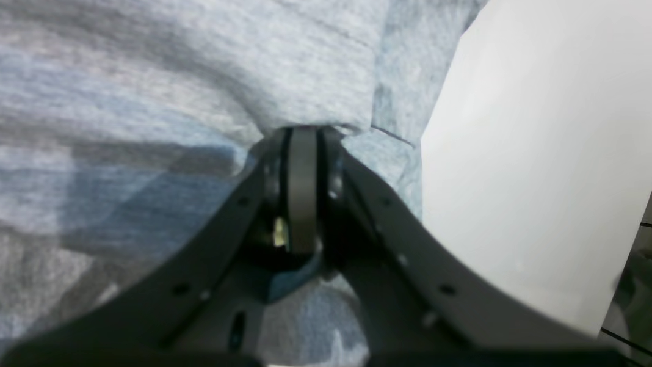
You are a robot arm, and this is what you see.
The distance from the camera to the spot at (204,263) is 2.6 inches.
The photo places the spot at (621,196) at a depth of 9.4 inches.
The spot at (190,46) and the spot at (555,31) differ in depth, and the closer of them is the spot at (190,46).
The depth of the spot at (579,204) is 9.0 inches.
